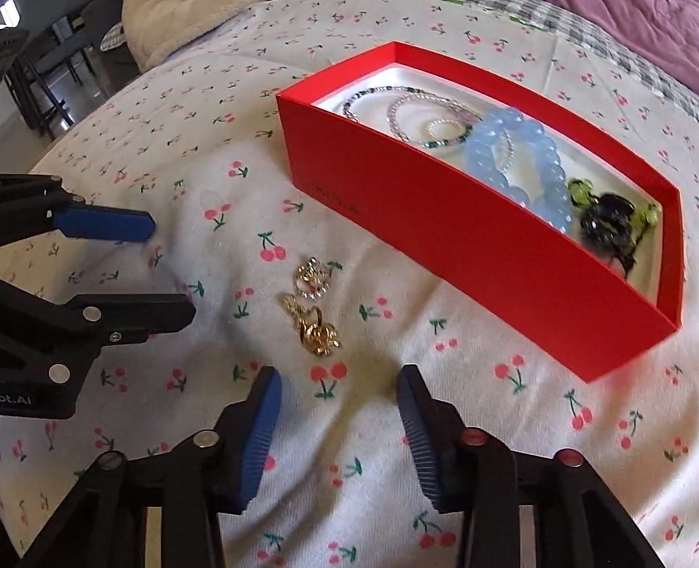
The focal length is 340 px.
Figure out whether the red box at (454, 227) or pixel (406, 294) is nearer the camera.
Answer: red box at (454, 227)
Guess how far the bedspread at (186, 134) is from the lens. (in m) Digits only.
Answer: 0.208
How far back from the lens is pixel (91, 374) (m)? Digits only.
Answer: 0.120
How far from the camera would you say pixel (342, 169) is (m)? Digits only.
Answer: 0.135
From this vantage point, how far off is pixel (433, 136) (m)? Digits only.
Answer: 0.139
how far away is pixel (91, 374) from pixel (505, 325)
(in m) Digits only.
Answer: 0.189
Depth-wise, pixel (505, 325) or pixel (292, 533): which comes first?
Answer: pixel (292, 533)
Compute the norm of the vector from the red box at (454, 227) to the bedspread at (186, 134). (in m) Digits only.
Answer: 0.202
